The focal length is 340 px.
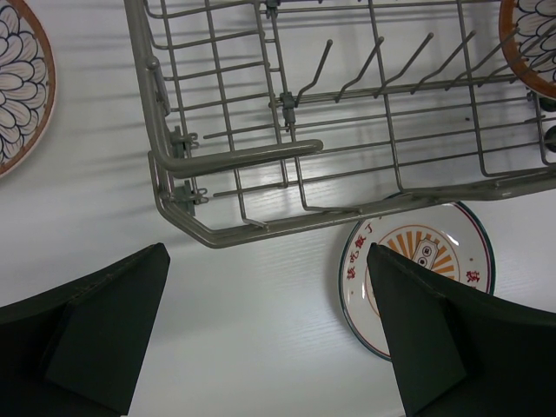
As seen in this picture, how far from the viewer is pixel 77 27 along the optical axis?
0.32 metres

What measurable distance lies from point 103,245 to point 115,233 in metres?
0.02

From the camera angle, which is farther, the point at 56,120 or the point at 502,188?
the point at 56,120

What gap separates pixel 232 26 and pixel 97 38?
0.428 feet

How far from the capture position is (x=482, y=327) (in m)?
0.07

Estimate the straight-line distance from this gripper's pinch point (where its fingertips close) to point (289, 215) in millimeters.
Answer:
216

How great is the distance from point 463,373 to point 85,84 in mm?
371

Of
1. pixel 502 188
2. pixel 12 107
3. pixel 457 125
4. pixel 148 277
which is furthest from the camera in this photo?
pixel 457 125

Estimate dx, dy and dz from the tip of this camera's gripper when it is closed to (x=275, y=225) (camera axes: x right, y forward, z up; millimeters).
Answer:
(3, 63, 8)

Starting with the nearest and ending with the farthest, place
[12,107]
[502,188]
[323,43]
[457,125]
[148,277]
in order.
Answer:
[148,277] < [502,188] < [12,107] < [323,43] < [457,125]

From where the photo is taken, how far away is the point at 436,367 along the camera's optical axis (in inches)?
3.33

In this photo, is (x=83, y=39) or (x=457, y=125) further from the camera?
(x=457, y=125)

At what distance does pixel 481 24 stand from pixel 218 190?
0.36 m

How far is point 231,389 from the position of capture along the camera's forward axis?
0.35m

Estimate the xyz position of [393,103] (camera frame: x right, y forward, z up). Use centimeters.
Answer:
(12.6, 38.1, 11.8)

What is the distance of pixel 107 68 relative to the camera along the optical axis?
32.7 centimetres

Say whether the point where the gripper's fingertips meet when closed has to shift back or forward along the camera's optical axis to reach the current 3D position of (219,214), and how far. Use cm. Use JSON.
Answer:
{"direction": "forward", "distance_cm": 20.1}

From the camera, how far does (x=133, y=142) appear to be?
333 mm

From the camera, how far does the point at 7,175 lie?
1.017ft

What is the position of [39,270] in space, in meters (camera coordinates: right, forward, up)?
(-0.227, 0.317, -0.058)

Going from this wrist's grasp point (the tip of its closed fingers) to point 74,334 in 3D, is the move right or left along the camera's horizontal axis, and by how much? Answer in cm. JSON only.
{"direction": "left", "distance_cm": 4.4}

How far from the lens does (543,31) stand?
375 mm

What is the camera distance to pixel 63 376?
3.11 inches

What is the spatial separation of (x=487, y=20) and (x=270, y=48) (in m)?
0.27

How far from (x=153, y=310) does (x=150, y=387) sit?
259mm

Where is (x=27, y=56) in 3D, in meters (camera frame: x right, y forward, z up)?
(-0.225, 0.298, 0.135)
